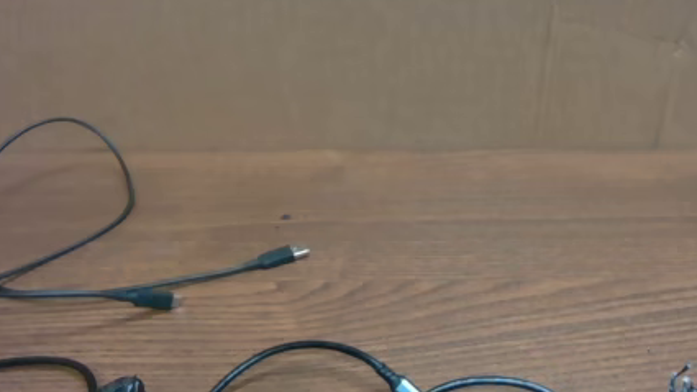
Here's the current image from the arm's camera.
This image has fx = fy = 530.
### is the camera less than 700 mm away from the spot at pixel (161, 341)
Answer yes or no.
yes

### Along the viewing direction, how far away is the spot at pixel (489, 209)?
489 mm

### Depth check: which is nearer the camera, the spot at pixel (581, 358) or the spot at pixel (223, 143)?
the spot at pixel (581, 358)

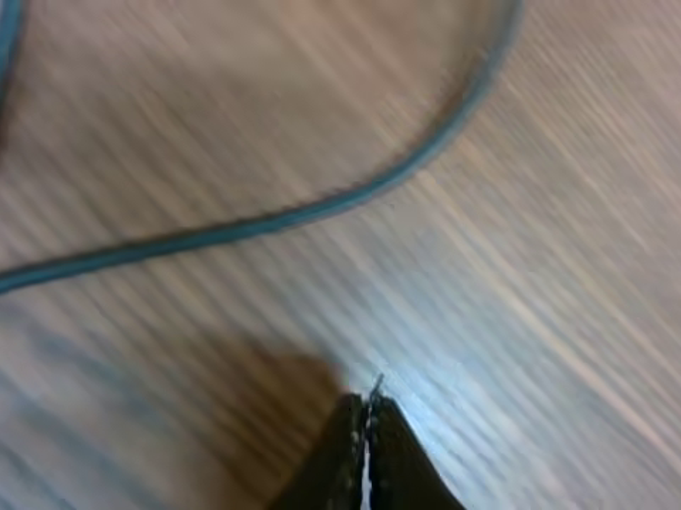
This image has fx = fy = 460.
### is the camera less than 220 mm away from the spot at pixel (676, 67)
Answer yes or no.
yes

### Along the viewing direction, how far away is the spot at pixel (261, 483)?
106 mm

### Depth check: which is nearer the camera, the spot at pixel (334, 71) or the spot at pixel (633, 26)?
the spot at pixel (334, 71)

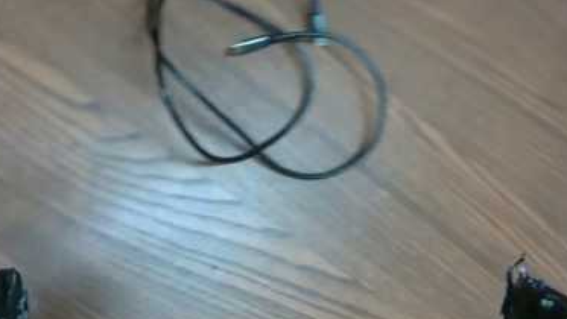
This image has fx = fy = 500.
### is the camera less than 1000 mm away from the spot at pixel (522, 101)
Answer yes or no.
yes

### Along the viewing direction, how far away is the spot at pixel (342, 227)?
428 mm

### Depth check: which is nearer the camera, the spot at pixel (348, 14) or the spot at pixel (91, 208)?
the spot at pixel (91, 208)

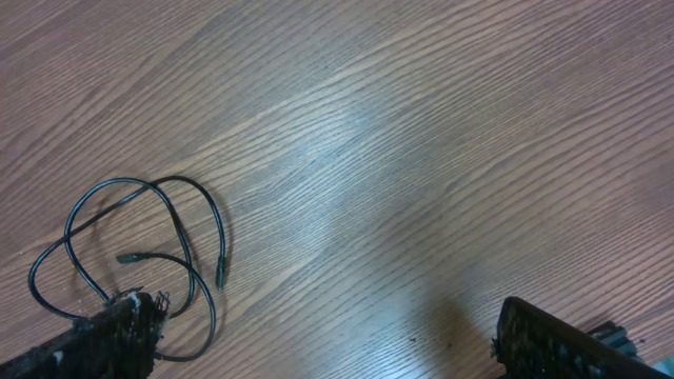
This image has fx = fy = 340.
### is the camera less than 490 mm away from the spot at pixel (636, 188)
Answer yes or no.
yes

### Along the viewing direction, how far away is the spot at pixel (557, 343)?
72 mm

